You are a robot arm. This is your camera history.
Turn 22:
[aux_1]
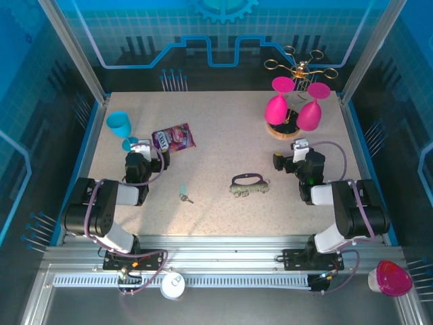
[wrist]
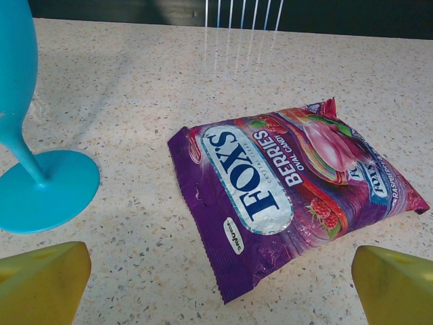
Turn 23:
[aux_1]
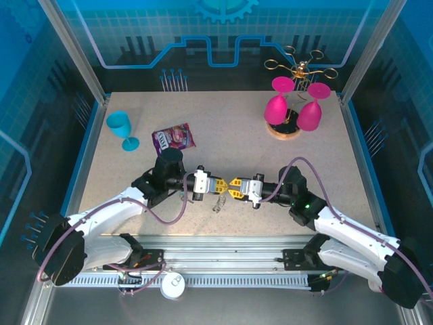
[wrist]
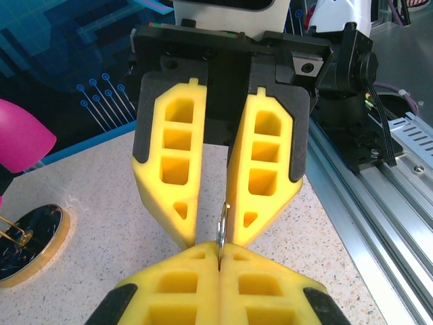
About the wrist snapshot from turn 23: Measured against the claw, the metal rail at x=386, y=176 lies right.
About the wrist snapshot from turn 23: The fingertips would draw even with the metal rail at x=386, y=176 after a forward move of 0.221 m.
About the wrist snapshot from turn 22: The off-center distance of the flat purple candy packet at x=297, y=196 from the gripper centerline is 0.049 m right.
